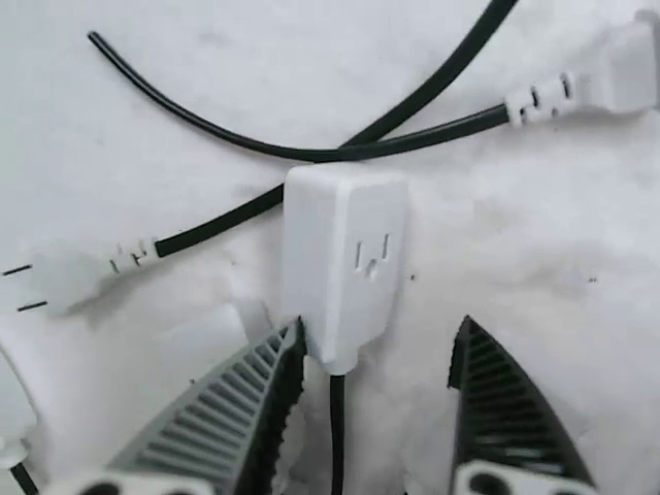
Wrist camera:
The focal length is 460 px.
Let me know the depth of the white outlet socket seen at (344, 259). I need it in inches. Approx. 4.3 inches.
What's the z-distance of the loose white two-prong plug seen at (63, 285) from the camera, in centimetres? Approx. 14.5 centimetres.
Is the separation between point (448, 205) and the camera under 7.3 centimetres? No.
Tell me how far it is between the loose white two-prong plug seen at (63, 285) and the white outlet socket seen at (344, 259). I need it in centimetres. Approx. 9.3 centimetres.
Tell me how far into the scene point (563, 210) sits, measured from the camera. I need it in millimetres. Approx. 130 millimetres.
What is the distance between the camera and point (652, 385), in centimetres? Approx. 13.6 centimetres.
